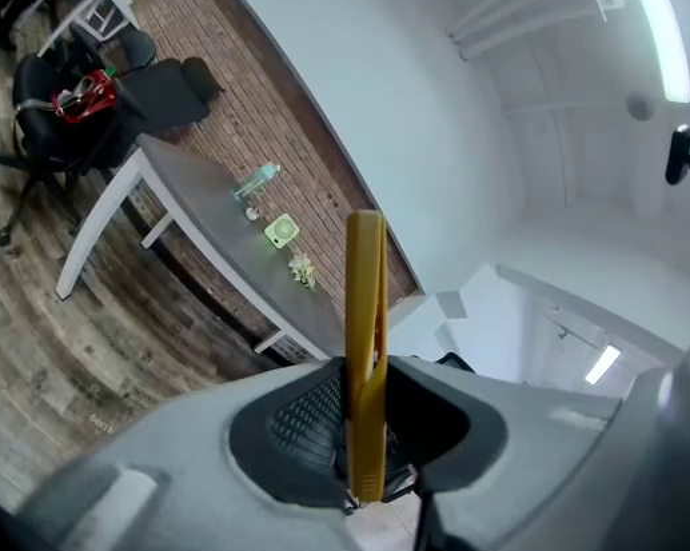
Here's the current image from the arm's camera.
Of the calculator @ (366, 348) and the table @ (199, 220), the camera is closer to the calculator.
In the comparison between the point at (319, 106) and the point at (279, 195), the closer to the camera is the point at (319, 106).
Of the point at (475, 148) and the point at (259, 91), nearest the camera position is the point at (259, 91).
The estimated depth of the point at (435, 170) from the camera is 130.1cm.
